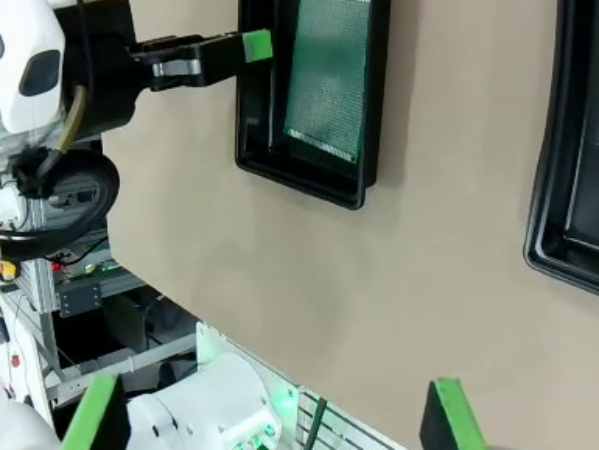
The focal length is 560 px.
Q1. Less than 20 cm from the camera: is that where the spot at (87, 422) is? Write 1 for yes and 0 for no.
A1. 1

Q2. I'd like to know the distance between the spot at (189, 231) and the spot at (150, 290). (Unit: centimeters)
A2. 170.3 cm

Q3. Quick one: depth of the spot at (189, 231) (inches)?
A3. 23.0 in

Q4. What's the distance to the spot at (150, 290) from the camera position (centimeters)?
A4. 219.6 cm

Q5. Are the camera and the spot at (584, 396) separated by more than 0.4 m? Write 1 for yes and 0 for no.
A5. 0

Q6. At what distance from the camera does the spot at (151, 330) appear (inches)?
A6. 88.2 in

